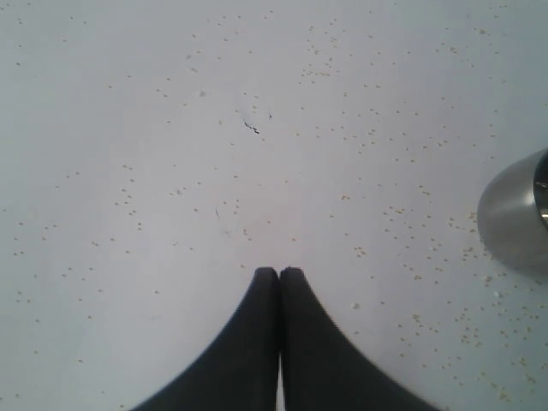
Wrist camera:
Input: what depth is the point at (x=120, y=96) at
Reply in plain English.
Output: The point at (x=120, y=96) has a depth from the camera of 0.329 metres.
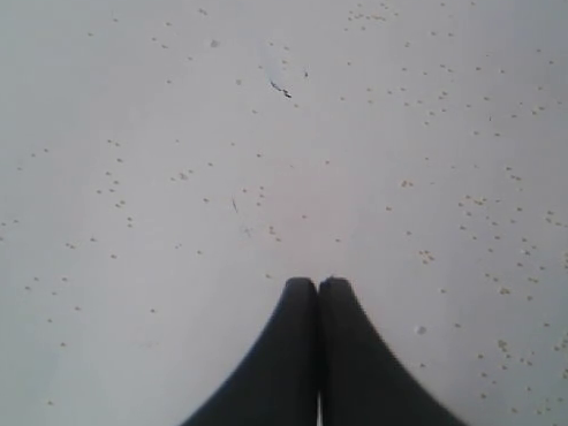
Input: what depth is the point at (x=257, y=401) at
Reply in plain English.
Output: The point at (x=257, y=401) has a depth from the camera of 0.076 metres.
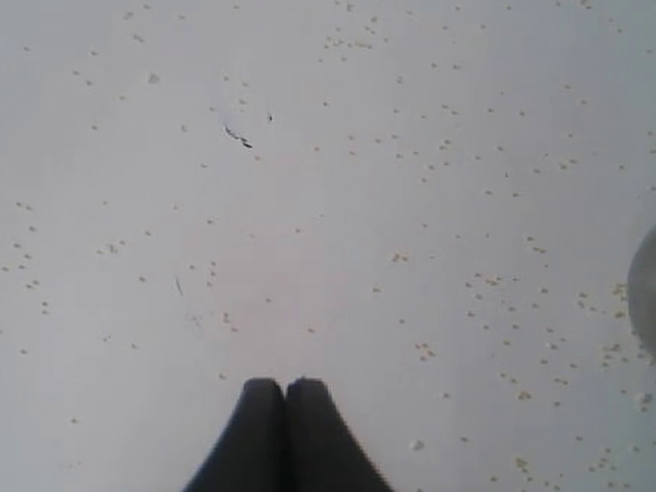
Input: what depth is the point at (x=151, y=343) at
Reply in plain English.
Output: The point at (x=151, y=343) has a depth from the camera of 0.291 metres.
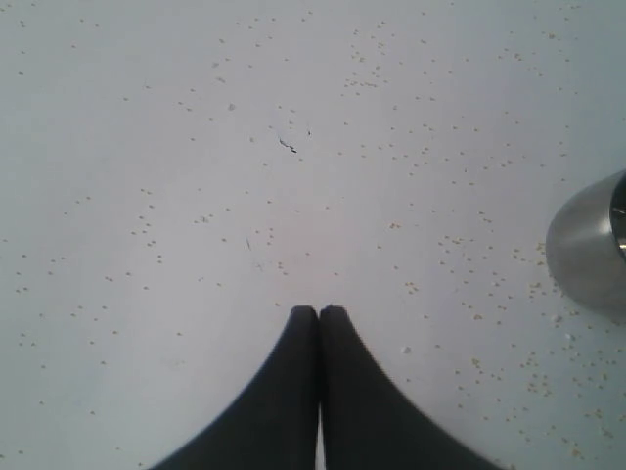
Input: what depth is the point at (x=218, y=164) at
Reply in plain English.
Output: The point at (x=218, y=164) has a depth from the camera of 0.316 metres.
